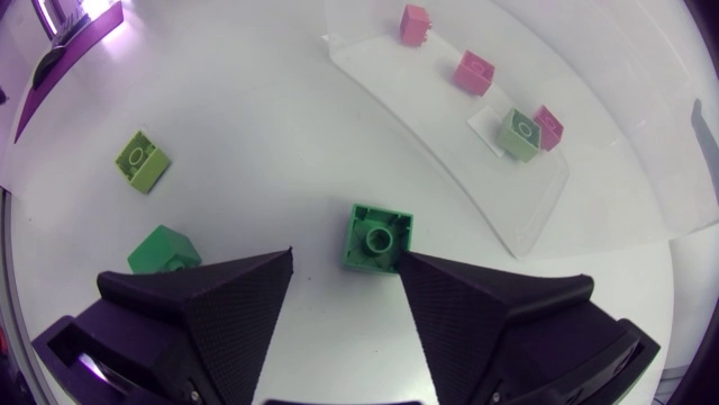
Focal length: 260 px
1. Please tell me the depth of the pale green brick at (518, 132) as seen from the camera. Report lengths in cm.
16.1 cm.
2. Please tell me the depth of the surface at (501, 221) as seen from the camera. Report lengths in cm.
15.7 cm.
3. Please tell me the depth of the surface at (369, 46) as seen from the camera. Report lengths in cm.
21.2 cm.
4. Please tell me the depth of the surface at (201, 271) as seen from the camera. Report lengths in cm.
6.3 cm.
